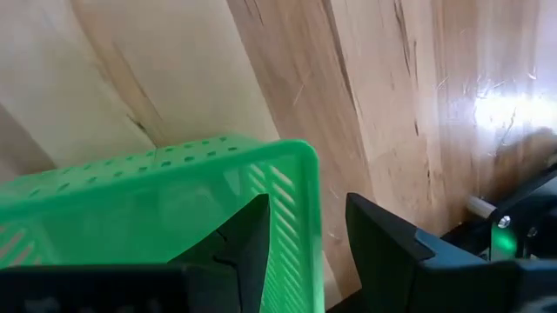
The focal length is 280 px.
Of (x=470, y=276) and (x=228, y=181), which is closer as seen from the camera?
(x=470, y=276)

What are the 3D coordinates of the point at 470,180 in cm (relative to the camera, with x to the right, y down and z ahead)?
(14.3, 1.7, 21.3)

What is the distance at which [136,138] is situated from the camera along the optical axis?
0.117 m

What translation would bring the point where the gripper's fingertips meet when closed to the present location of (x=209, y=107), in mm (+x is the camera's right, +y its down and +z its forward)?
(-42, -40, 14)

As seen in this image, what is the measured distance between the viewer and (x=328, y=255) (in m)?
0.187

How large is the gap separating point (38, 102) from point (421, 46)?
17.6 cm

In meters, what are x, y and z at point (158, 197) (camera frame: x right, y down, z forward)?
(-0.056, 0.018, 0.128)

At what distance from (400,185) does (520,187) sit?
0.373ft

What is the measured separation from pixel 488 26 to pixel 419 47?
0.170ft

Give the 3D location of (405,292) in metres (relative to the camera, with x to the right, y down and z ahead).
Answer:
(0.028, 0.031, 0.065)

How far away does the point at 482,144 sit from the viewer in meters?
0.203

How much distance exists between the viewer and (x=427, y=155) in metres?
0.186

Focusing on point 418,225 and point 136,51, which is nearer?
point 136,51

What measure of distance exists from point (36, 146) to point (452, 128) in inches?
8.63

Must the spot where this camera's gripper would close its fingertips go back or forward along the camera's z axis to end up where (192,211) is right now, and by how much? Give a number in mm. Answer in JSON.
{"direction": "forward", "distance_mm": 27}

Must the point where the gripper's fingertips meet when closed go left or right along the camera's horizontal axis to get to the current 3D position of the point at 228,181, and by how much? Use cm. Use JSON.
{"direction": "left", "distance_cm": 3.7}

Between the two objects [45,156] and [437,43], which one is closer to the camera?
[45,156]

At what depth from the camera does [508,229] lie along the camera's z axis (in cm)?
20.6

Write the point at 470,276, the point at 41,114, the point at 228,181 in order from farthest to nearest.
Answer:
the point at 228,181
the point at 41,114
the point at 470,276

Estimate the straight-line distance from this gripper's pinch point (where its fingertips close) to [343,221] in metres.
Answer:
0.079

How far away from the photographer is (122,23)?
0.331ft

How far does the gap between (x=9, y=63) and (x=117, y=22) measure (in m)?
0.037

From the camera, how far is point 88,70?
0.102 metres

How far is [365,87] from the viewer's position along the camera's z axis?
0.492 ft

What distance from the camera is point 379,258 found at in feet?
0.254

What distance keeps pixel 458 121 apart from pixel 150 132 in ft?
0.602

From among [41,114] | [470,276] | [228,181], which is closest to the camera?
[470,276]
